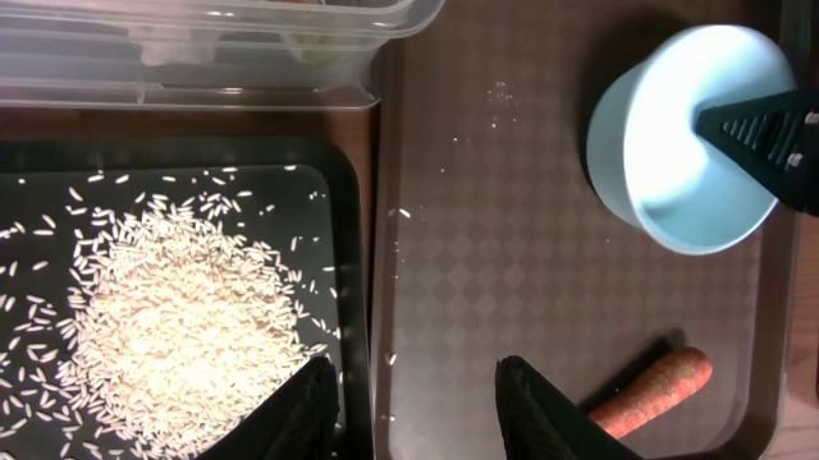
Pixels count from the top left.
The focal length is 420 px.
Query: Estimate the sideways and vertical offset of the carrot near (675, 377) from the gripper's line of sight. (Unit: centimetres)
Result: Right by 16.4 cm, down by 12.3 cm.
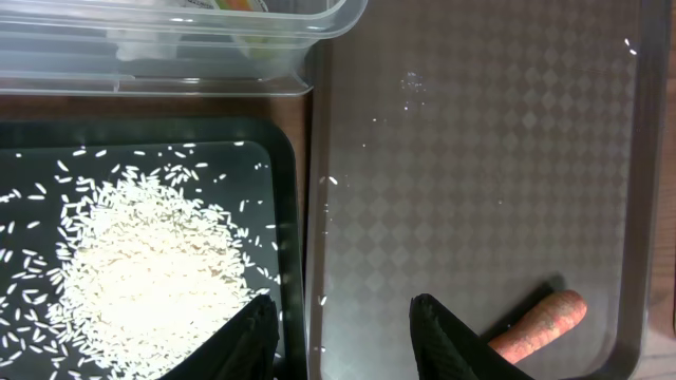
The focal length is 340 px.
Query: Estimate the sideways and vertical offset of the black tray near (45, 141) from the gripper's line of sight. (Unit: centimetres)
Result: Left by 16.2 cm, up by 1.4 cm.
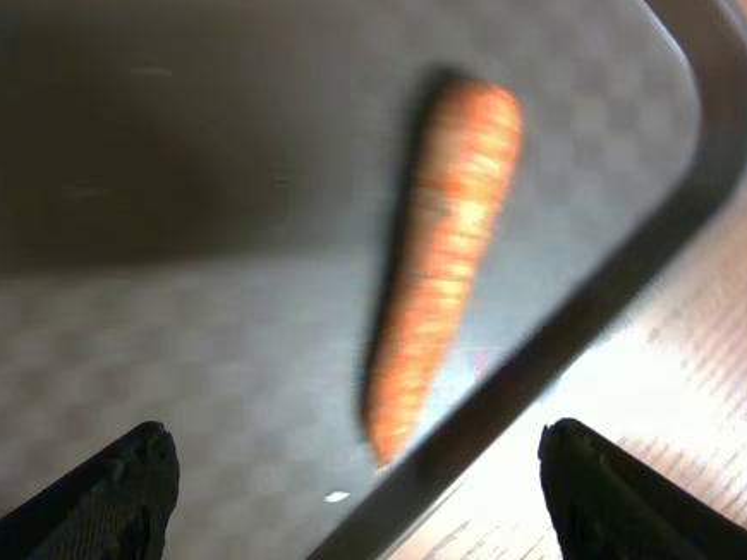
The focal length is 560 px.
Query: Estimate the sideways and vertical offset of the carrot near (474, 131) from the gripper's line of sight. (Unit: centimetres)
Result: Right by 3.6 cm, up by 3.2 cm.
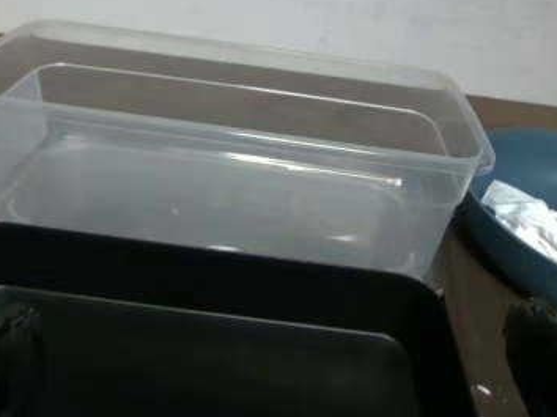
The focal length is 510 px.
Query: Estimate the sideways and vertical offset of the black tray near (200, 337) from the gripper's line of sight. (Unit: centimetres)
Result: Left by 3.9 cm, down by 14.6 cm.
